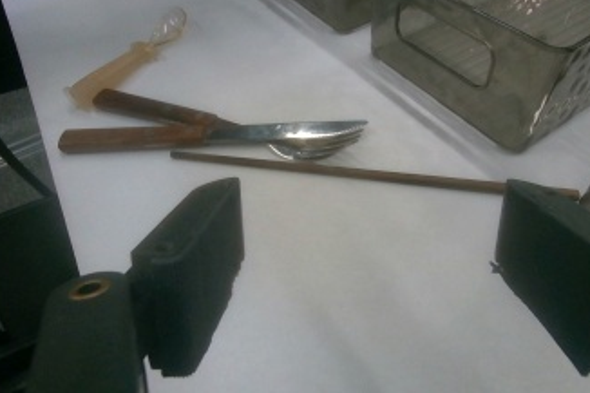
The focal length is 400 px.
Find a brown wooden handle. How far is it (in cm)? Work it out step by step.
Position in the image: (120, 138)
Edges: (58, 142), (205, 136)
Size in pixels = sqrt((205 - 58)^2 + (142 - 136)^2) = 147 px
Actual size: about 9.9 cm
Depth = focal length * actual size / size in pixels = 400 * 9.9 / 147 = 26.9 cm
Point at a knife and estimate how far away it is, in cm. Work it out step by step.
Position in the image: (306, 134)
Edges: (58, 142), (348, 134)
Size in pixels = sqrt((348 - 58)^2 + (142 - 134)^2) = 290 px
Actual size: about 19.3 cm
Depth = focal length * actual size / size in pixels = 400 * 19.3 / 290 = 26.6 cm
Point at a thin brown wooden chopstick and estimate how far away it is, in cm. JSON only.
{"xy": [487, 187], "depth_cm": 23.3}
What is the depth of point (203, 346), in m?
0.074
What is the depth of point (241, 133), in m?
0.260
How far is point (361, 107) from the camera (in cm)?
28.6
